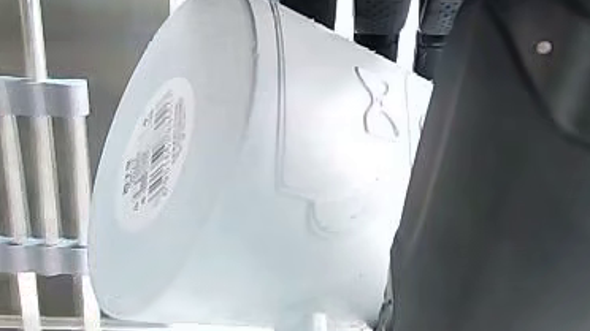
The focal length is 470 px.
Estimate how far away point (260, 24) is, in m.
0.087
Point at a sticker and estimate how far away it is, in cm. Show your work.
Pixel: (160, 138)
Endpoints: (139, 229), (173, 80)
Size in the image = √((173 - 139)² + (229 - 80)²) = 153 px
True size ≈ 3.1 cm
Depth = focal length × true size / size in the image = 470 × 3.1 / 153 = 9.5 cm
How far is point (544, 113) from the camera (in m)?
0.048
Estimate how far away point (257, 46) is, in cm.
8.4
